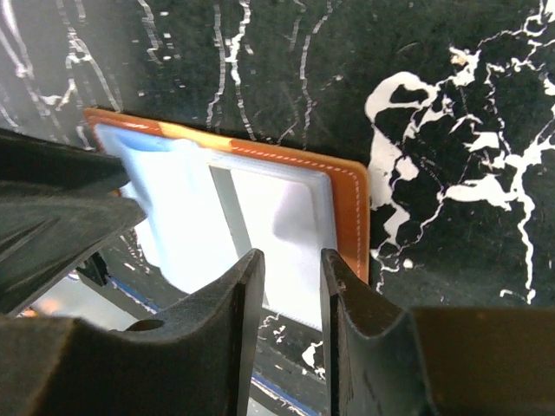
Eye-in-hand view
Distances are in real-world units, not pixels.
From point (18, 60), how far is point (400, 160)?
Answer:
about 21.2 centimetres
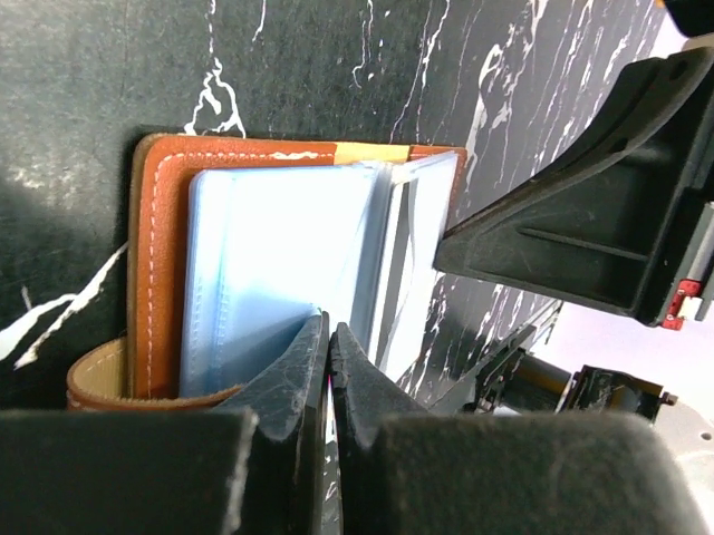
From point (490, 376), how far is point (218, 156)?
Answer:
about 41.7 centimetres
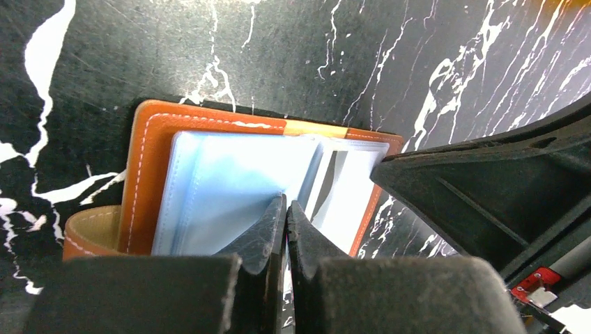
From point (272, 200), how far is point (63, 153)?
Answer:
about 8.1 centimetres
